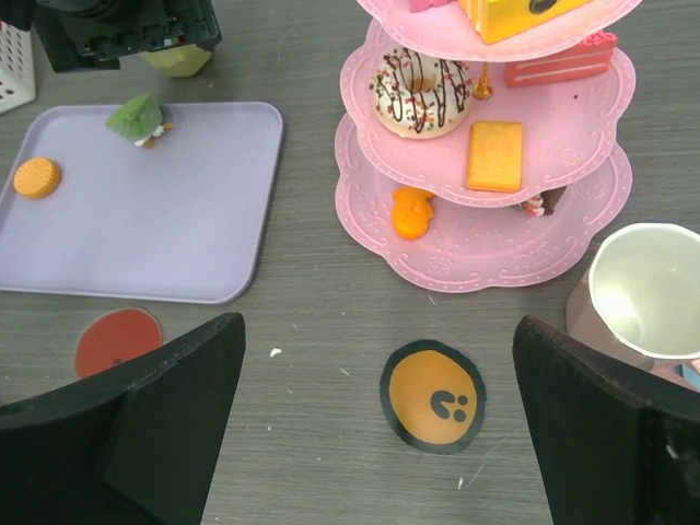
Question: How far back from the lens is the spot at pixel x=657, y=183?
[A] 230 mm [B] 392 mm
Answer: [B]

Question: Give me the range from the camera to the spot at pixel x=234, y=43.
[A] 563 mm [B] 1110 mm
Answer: [A]

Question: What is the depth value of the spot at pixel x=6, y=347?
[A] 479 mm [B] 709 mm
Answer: [A]

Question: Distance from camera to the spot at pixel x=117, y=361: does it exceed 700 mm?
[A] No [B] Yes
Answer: [A]

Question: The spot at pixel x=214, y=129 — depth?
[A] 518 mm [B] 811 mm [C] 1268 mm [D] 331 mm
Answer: [A]

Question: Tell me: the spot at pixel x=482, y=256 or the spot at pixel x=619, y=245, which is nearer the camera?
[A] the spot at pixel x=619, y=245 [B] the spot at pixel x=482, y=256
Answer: [A]

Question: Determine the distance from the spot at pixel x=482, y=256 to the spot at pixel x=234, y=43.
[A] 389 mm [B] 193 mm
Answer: [A]

